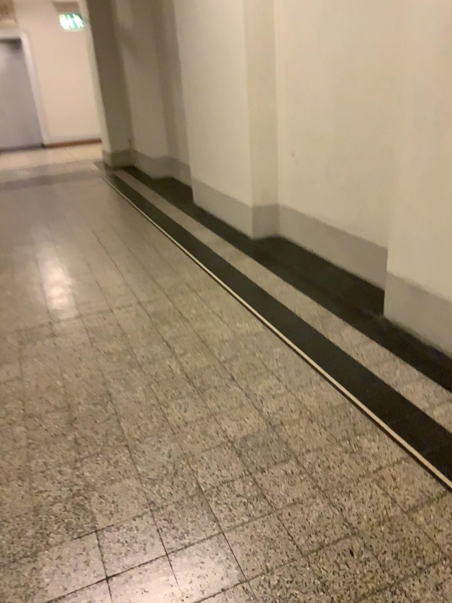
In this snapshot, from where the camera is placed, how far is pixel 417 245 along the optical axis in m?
2.61

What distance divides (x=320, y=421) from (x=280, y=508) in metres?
0.50

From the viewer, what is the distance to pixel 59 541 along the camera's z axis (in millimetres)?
1715

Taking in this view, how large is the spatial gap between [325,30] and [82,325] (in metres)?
2.49

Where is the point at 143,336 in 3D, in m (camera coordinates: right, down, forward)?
(-0.48, 0.25, 2.96)

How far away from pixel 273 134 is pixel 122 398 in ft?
9.08

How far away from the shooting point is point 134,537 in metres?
1.70

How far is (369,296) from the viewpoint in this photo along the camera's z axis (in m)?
3.21

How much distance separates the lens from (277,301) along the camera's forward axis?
3258 millimetres

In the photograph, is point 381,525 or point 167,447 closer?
point 381,525

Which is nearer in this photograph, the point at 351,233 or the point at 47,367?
the point at 47,367

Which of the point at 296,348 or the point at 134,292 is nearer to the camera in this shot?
the point at 296,348

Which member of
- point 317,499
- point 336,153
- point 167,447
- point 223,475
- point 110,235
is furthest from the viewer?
point 110,235

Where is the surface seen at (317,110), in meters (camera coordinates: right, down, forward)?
(0.67, -1.33, 3.62)

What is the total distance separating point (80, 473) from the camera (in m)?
1.99

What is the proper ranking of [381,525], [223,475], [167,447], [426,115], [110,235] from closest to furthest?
[381,525]
[223,475]
[167,447]
[426,115]
[110,235]

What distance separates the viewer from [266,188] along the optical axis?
445cm

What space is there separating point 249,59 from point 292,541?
363 centimetres

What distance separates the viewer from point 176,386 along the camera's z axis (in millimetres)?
2482

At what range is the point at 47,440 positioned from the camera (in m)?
2.19

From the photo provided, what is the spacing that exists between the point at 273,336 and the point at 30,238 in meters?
3.11

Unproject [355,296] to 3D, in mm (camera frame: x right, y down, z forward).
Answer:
(840, 12, 3232)

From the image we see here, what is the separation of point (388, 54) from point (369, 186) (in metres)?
0.79
